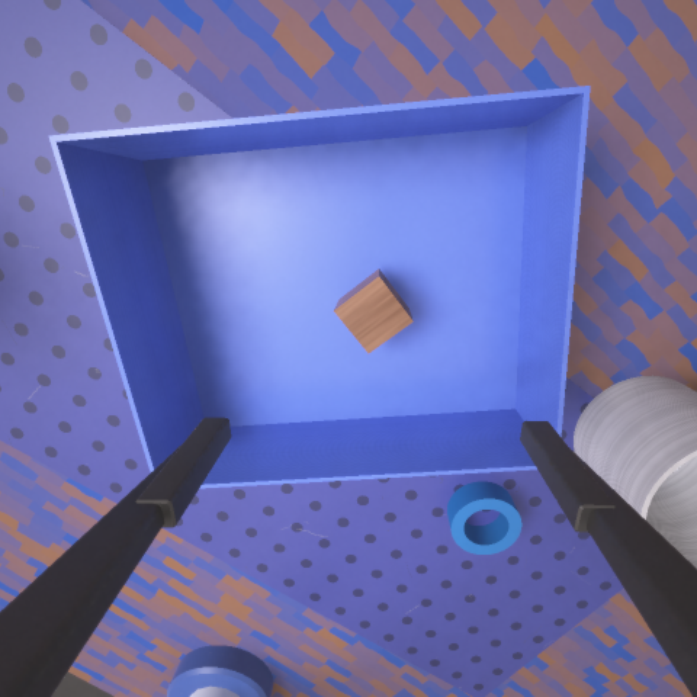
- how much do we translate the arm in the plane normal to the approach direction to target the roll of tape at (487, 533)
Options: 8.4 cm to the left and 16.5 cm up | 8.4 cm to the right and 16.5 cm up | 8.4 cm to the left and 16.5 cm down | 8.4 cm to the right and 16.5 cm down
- 8.4 cm to the right and 16.5 cm down
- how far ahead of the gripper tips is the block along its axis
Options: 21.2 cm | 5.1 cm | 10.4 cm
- 10.4 cm
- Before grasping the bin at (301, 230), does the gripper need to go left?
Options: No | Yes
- Yes
